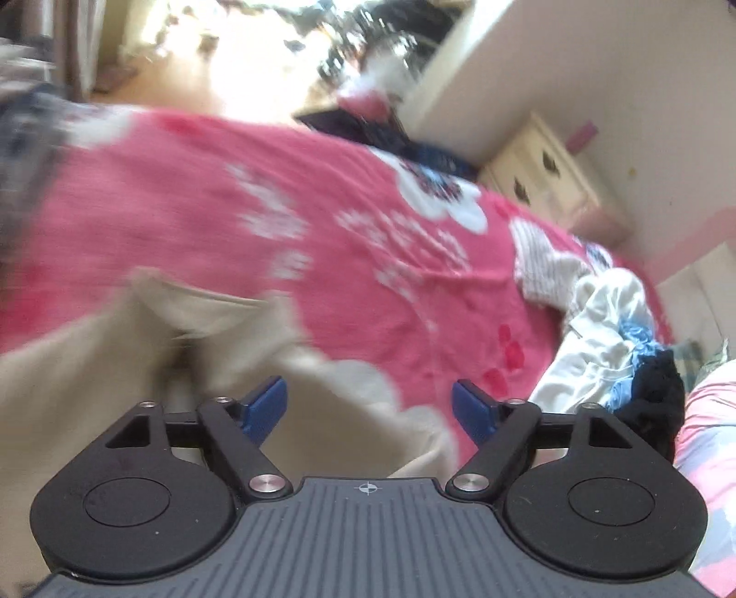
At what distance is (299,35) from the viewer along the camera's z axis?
1464 millimetres

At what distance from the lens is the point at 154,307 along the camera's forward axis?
23.7 centimetres

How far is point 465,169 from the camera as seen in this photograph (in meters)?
1.474

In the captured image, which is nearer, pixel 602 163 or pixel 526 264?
pixel 526 264

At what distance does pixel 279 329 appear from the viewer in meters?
0.277

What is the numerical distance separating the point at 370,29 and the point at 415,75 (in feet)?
1.198

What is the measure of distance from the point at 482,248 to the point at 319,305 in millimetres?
308

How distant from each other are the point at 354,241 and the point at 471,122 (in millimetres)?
1244

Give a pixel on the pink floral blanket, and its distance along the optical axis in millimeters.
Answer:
(184, 203), 325 millimeters

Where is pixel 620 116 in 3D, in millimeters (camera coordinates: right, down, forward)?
(1128, -842, 1071)

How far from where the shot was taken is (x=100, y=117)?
0.309 meters

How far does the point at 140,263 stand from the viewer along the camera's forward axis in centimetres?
27.5

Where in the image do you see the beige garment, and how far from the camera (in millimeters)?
(115, 368), 215 millimeters

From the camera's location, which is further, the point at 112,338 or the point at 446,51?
the point at 446,51

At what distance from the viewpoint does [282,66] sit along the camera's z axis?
1545 mm

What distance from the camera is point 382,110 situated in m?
1.402

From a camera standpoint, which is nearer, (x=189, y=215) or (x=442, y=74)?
(x=189, y=215)

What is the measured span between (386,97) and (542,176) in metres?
0.793

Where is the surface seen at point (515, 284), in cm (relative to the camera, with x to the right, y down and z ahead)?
(23.7, -3.1, 52.6)
